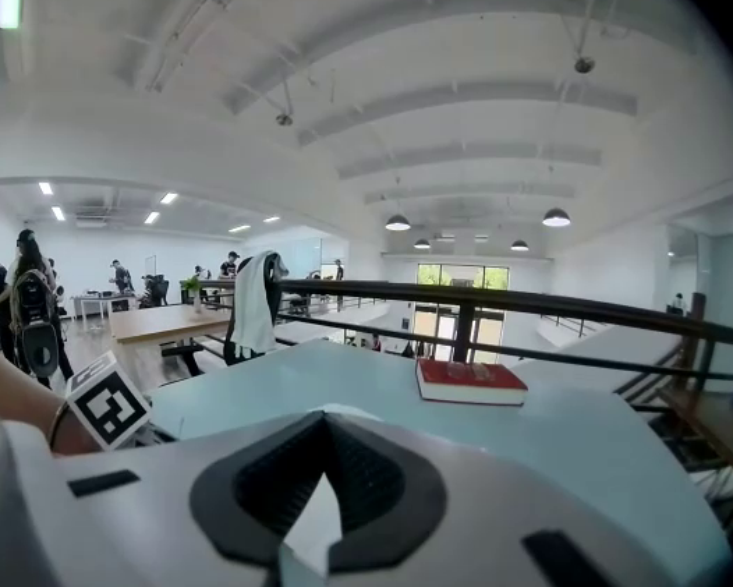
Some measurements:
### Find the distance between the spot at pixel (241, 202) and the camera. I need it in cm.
Around 279.0 centimeters.

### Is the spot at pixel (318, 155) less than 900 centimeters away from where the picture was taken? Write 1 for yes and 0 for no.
1

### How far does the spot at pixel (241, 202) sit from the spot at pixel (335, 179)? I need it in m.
Estimated: 2.493 meters.

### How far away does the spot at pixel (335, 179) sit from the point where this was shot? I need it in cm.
459.3 centimeters, roughly.

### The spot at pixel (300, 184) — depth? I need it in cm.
Roughly 368.4 centimeters.

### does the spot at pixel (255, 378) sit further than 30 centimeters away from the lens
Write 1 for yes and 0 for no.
1

